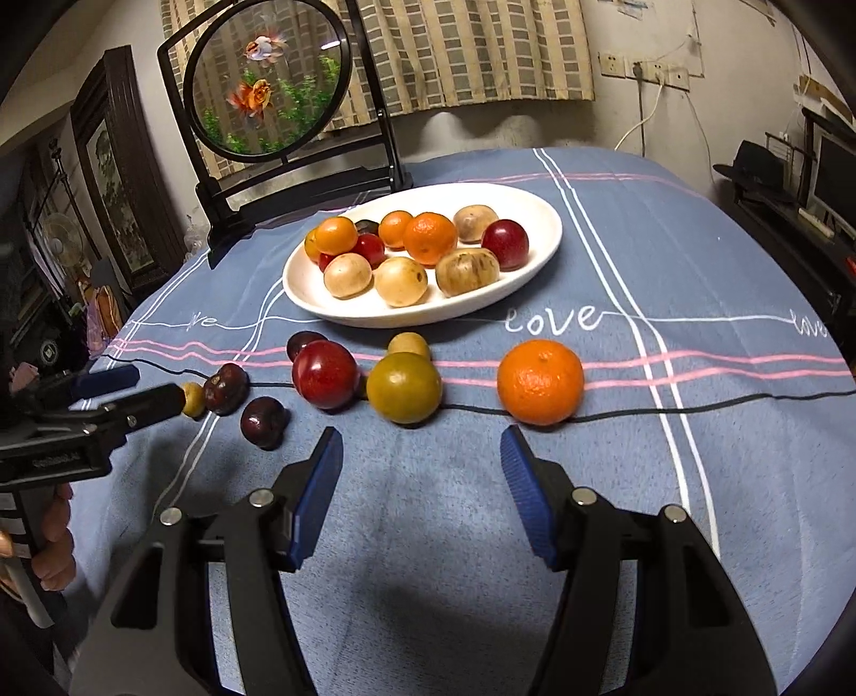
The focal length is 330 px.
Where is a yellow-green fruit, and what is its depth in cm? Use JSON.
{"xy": [402, 387], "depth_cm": 16.1}
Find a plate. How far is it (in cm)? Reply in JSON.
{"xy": [539, 218], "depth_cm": 27.5}
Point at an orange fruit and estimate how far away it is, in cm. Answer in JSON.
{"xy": [539, 375], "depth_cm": 14.4}
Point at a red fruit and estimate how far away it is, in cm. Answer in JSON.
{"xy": [503, 237], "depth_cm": 23.4}
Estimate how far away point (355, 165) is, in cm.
102.7
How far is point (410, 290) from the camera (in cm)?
22.2
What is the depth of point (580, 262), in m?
0.240
